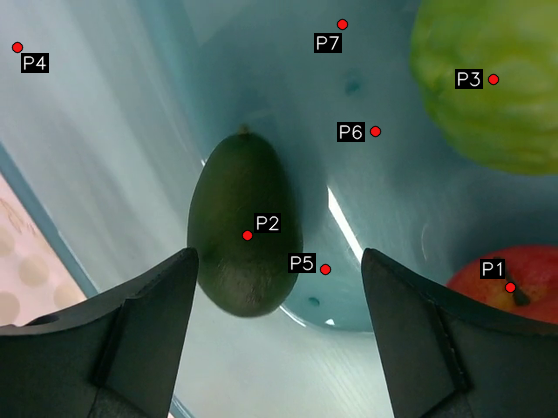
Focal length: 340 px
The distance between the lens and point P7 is 147 millimeters.
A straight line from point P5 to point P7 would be 131 millimeters long.
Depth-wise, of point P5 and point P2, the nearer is point P2.
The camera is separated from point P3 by 79 millimeters.
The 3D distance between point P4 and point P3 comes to 261 millimeters.
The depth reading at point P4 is 210 millimeters.
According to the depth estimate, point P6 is 162 millimeters from the camera.
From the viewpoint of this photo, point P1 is 131 millimeters away.
